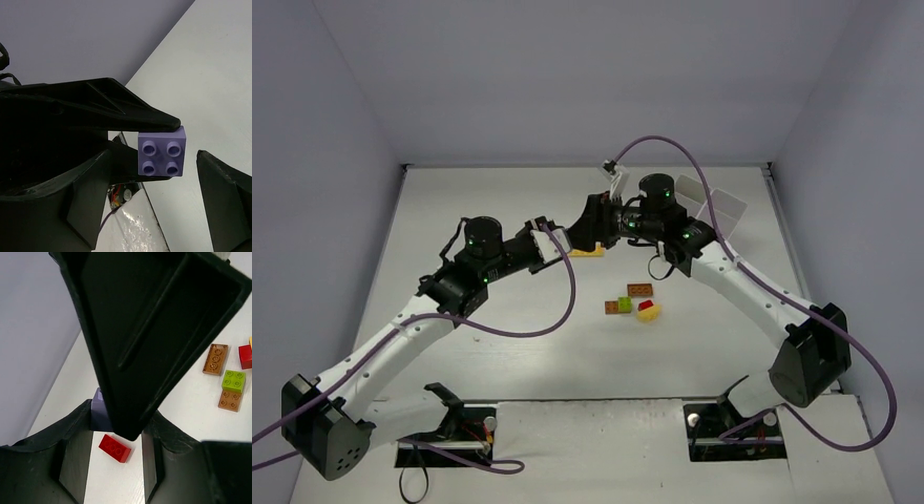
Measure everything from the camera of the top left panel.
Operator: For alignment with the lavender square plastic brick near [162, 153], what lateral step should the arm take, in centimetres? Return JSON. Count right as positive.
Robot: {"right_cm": 0.6}
